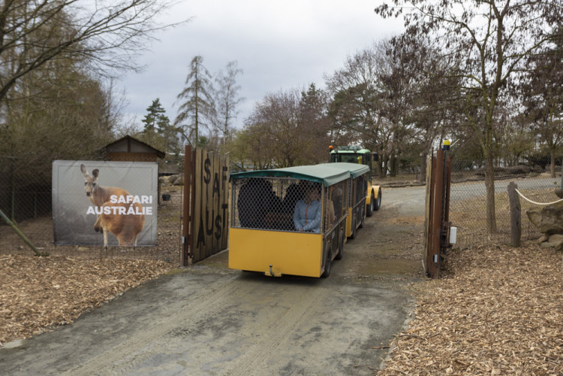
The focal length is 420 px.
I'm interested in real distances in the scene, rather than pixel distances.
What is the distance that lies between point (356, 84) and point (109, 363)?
3319 cm

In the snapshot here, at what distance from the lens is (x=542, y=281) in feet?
22.0

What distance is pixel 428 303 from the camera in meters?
6.26

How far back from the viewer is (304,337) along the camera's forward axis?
5137 millimetres

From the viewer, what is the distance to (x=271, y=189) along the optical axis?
7734 millimetres

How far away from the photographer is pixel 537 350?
4281 millimetres

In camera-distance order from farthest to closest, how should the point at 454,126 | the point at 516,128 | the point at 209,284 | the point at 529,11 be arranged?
the point at 516,128, the point at 454,126, the point at 529,11, the point at 209,284

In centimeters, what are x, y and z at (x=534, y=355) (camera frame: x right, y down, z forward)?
(251, 166, 420)

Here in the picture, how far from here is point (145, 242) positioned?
30.0 ft

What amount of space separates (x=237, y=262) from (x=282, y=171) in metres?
1.85

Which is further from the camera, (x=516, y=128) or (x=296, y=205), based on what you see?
(x=516, y=128)

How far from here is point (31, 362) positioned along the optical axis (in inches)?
172

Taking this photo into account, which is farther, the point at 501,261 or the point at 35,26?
the point at 35,26

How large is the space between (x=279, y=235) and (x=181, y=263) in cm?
256

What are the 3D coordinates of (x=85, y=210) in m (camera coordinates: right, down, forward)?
(-4.25, 0.48, 9.16)

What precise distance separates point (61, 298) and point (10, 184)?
7.47 m

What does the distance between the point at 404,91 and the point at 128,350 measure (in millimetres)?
10314

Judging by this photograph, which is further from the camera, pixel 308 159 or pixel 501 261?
pixel 308 159

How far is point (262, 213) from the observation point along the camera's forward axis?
762 cm

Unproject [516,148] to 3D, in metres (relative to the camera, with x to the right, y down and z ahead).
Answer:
(19.56, -3.28, 35.06)

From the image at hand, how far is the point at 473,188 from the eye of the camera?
1909 centimetres

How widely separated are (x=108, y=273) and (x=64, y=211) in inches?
99.0

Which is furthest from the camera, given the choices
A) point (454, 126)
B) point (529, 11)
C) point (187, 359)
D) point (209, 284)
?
point (454, 126)
